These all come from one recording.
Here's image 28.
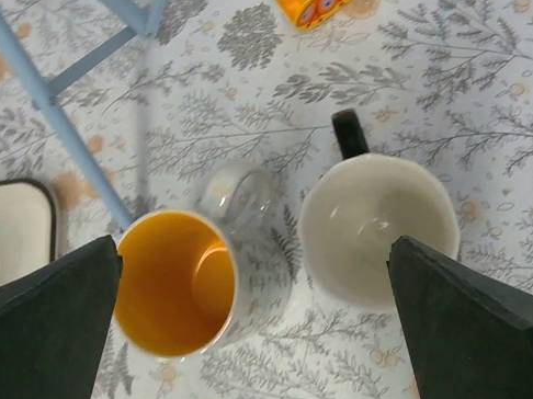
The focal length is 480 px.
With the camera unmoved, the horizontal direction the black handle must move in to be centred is left.
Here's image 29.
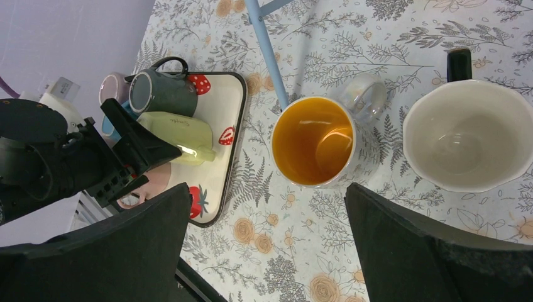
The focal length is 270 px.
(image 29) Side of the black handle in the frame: right.
